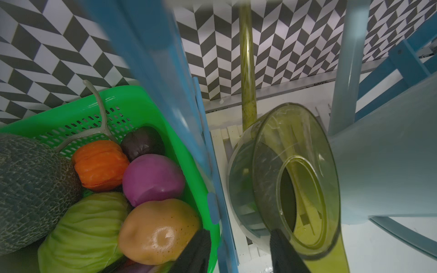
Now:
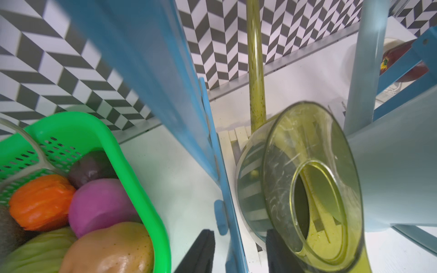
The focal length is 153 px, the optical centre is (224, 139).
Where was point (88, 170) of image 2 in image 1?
[141, 143]
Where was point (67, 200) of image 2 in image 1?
[121, 168]
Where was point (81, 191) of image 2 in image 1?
[137, 162]
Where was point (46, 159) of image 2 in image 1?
[107, 125]
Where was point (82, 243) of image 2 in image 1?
[144, 209]
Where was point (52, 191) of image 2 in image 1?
[111, 156]
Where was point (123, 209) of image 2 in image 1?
[172, 187]
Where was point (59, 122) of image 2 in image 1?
[126, 94]
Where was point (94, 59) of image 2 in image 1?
hidden
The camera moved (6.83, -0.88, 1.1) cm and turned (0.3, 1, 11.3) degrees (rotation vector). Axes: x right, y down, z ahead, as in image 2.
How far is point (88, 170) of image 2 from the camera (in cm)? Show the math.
Same point in image 1: (141, 143)
Lens distortion: small
Corrected for the turn = (141, 143) rotated by (-0.3, -1, -11.3) degrees = (140, 160)
Shift in x = 140 − 88 = 52 px
Pixels from centre = 140 − 224 = -84 px
Depth = (focal length × move right − pixels from centre × move ahead) / shift = (153 × 6.83 − (-84) × 1.1) / 52 = (1044.99 − (-92.4)) / 52 = 1137.39 / 52 = 21.9 cm
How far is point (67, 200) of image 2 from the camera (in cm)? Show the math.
Same point in image 1: (121, 168)
Lens distortion: small
Corrected for the turn = (121, 168) rotated by (-0.3, -1, -11.3) degrees = (125, 189)
Shift in x = 125 − 67 = 58 px
Pixels from centre = 125 − 224 = -99 px
Depth = (focal length × move right − pixels from centre × move ahead) / shift = (153 × 6.83 − (-99) × 1.1) / 58 = (1044.99 − (-108.9)) / 58 = 1153.89 / 58 = 19.9 cm
